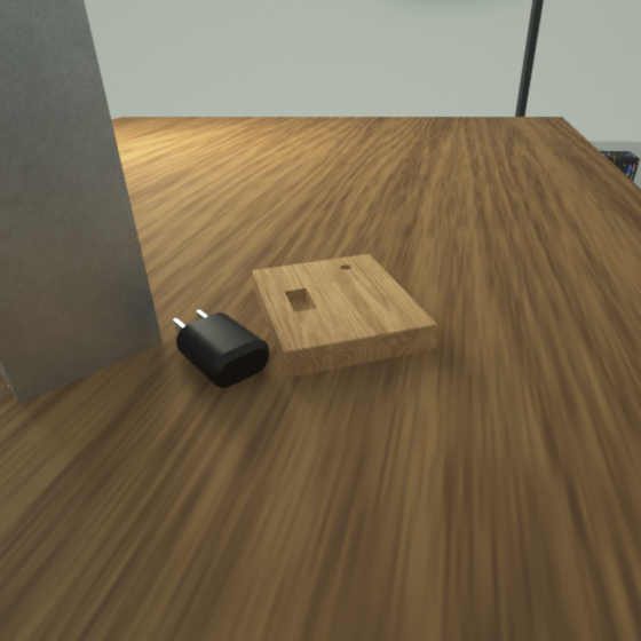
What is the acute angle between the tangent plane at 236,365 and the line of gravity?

1 deg.

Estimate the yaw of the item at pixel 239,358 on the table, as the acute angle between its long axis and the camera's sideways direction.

50 deg.

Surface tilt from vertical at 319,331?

90 deg.

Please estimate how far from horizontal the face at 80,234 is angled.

90 deg.

